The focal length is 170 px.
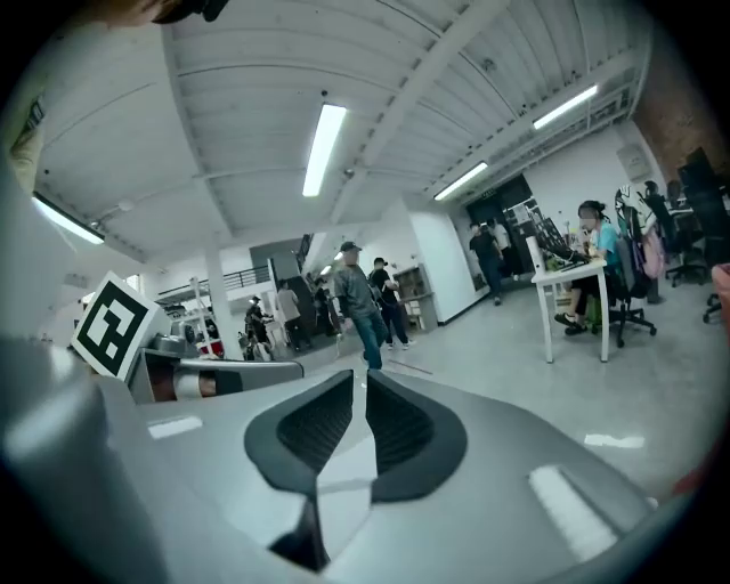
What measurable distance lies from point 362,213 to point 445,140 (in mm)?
2308

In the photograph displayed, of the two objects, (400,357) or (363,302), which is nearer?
(363,302)

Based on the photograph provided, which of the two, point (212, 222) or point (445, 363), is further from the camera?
point (212, 222)

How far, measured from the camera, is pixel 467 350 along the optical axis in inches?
75.59

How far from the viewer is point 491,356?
1.570 metres

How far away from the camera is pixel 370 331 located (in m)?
1.995

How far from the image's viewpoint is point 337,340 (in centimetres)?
343.1

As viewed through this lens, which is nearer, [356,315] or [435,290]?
[356,315]

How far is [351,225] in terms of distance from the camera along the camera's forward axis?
3.867 m

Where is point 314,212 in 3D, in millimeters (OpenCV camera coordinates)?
(-919, -1445, 3231)

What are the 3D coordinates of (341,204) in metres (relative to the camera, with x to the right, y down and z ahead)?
(-0.344, -1.483, 3.000)

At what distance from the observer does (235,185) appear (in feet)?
5.933

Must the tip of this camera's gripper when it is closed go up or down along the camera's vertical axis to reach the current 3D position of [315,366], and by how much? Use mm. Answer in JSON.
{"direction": "down", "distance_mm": 1466}

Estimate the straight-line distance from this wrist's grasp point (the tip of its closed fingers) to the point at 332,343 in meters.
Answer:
3.515

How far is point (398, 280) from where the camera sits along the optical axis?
390.5 cm

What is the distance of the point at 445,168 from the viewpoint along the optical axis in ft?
9.044

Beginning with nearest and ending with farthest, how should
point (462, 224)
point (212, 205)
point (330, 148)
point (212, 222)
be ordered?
1. point (330, 148)
2. point (212, 205)
3. point (212, 222)
4. point (462, 224)

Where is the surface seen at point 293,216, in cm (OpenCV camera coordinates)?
(-129.9, -134.5, 311.0)

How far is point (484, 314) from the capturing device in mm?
2867

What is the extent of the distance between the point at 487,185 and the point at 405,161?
248.1cm

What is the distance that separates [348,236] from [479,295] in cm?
389.1

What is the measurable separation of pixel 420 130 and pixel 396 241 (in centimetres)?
229.1

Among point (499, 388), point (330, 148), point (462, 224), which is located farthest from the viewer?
point (462, 224)

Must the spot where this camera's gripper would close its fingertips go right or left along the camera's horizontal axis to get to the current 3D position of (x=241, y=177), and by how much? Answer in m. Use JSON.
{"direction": "left", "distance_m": 1.514}

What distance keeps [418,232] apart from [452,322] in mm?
1962

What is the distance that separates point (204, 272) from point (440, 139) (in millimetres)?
8784

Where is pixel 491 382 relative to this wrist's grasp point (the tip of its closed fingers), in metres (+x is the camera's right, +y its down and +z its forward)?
(1.174, 0.821, 1.089)
